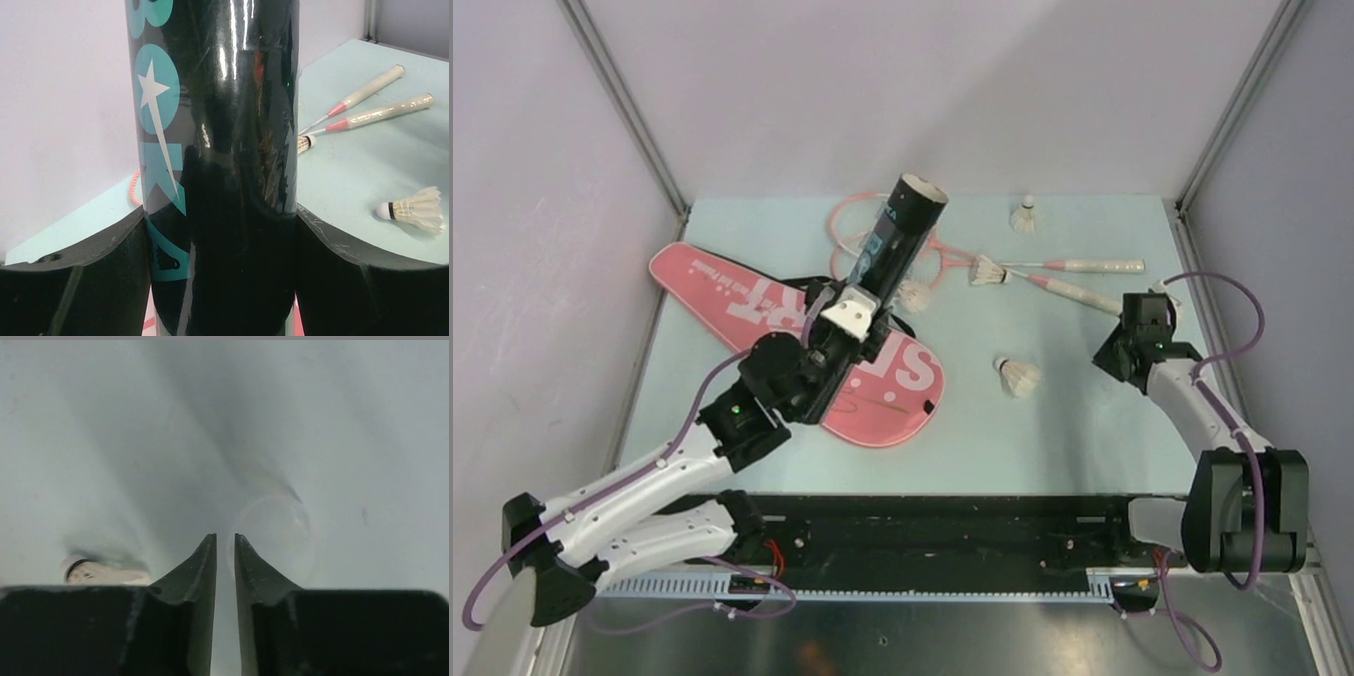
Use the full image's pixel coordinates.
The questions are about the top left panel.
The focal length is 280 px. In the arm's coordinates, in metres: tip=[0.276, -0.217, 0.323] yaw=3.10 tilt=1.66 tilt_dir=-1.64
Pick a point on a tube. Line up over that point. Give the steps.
Tube: at (218, 132)
Going straight down, the gripper lands at: (223, 202)
Offset right in the picture ≈ 0.019 m
Offset up in the picture ≈ -0.022 m, ignoring height (the point only appears above the landing spot because of the viewpoint)
Picture right, in the arm's axes = (cos(yaw), sin(yaw)) = (cos(3.10), sin(3.10)) = (-0.999, 0.042)
Picture up, in the arm's axes = (-sin(yaw), cos(yaw)) = (-0.042, -0.999)
Move = offset right × picture right + offset up × picture up = 0.019 × (-0.999, 0.042) + (-0.022) × (-0.042, -0.999) = (-0.018, 0.023) m
Target = tip + move = (0.276, -0.217) + (-0.018, 0.023) = (0.258, -0.194) m
Length of the move = √((-0.018)² + 0.023²) = 0.029 m
Lined up already (within 0.02 m)? 0.029 ≥ 0.02, so no
